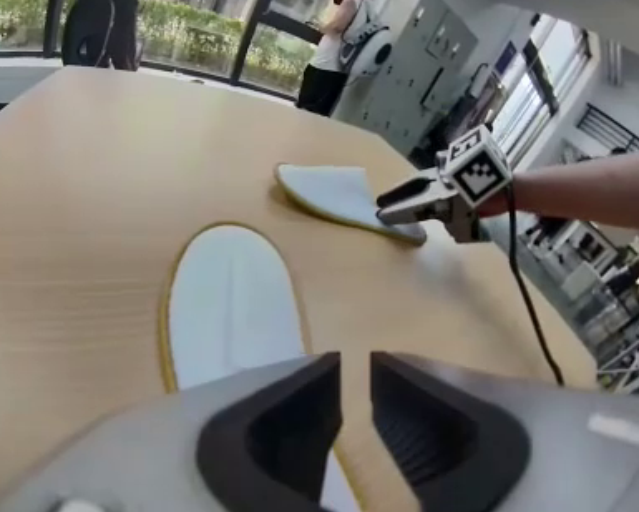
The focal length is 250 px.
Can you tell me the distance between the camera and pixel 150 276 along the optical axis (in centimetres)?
18.2

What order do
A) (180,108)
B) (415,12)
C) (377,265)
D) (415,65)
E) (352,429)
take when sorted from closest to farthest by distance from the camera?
(352,429), (377,265), (180,108), (415,12), (415,65)

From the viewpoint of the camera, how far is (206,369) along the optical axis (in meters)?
0.15

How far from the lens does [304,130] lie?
56.3 centimetres

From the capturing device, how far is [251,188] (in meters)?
0.32

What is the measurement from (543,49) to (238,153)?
5.51 m

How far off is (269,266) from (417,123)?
2546 mm

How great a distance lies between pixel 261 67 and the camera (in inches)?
75.80

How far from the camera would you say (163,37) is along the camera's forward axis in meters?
1.44

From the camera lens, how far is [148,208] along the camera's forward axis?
224mm

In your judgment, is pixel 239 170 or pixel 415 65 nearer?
pixel 239 170

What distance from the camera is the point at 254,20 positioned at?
1.52 meters

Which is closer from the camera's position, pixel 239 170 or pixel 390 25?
pixel 239 170

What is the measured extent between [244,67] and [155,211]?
7.864 ft

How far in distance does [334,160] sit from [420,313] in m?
0.36

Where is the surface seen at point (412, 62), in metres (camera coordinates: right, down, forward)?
(0.753, -1.609, 1.616)

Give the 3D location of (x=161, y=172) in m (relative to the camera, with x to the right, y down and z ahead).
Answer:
(-0.194, -0.097, 0.268)

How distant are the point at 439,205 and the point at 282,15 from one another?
7.900 ft

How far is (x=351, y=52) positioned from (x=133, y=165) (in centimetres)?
182.3

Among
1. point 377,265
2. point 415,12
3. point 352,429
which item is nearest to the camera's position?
point 352,429

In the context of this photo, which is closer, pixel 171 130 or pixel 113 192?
pixel 113 192

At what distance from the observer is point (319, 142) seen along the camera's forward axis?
0.55m

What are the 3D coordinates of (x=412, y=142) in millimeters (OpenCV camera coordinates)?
(968, -1191, 2321)
